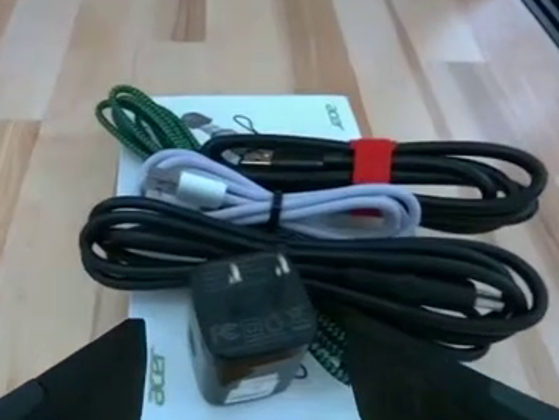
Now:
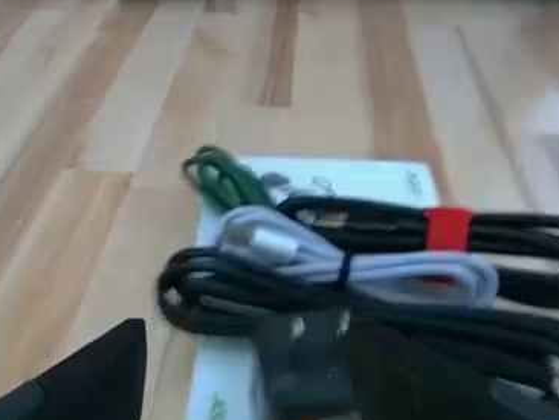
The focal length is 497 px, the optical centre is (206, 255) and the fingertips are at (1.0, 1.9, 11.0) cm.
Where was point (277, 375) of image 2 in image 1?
[217, 325]
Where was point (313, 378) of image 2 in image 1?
[255, 326]
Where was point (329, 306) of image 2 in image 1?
[262, 248]
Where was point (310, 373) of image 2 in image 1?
[251, 321]
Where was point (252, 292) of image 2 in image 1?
[182, 240]
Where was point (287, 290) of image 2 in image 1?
[219, 235]
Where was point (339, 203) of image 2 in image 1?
[264, 142]
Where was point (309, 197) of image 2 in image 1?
[232, 137]
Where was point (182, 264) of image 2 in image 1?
[105, 216]
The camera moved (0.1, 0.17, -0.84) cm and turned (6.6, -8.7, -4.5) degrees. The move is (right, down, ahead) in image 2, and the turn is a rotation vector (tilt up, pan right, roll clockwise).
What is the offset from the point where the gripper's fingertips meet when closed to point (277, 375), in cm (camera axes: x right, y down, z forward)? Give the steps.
Match in image 1: (217, 325)
Lens distortion: small
With the camera's turn undone = (217, 325) rotated by (-6.6, 8.7, 4.5) degrees = (286, 390)
Shift in y = 390 - 375 = 15 px
Pixels from centre = 390 - 255 = 135 px
Depth = (focal length * move down - pixels from centre * move ahead) / shift = (497 * 0.17 - 135 * (-0.84)) / 15 = (84.49 - (-113.4)) / 15 = 197.89 / 15 = 13.2 cm
Right of the camera = (x - centre x) * depth / focal length = (277 - 206) * 13.2 / 497 = 1.9 cm
Down from the camera = (y - centre y) * depth / focal length = (375 - 255) * 13.2 / 497 = 3.2 cm
From the fingertips = (right, down, depth) - fingertips = (1.9, 3.2, 13.2) - (1.0, 1.9, 11.0) = (0.9, 1.3, 2.2) cm
Would the fingertips close on that exact spot? no
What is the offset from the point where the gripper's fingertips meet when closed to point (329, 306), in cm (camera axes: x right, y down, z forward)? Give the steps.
Match in image 1: (262, 248)
Lens distortion: small
With the camera's turn undone = (262, 248) rotated by (-6.6, 8.7, 4.5) degrees = (339, 314)
Shift in x = 339 - 329 = 10 px
Pixels from centre = 339 - 206 = 133 px
Depth = (focal length * move right - pixels from centre * move ahead) / shift = (497 * 0.1 - 133 * (-0.84)) / 10 = (49.7 - (-111.72)) / 10 = 161.42 / 10 = 16.1 cm
Right of the camera = (x - centre x) * depth / focal length = (329 - 206) * 16.1 / 497 = 4.0 cm
Down from the camera = (y - centre y) * depth / focal length = (306 - 255) * 16.1 / 497 = 1.7 cm
From the fingertips = (right, down, depth) - fingertips = (4.0, 1.7, 16.1) - (1.0, 1.9, 11.0) = (3.0, -0.2, 5.1) cm
Would the fingertips close on that exact spot? no
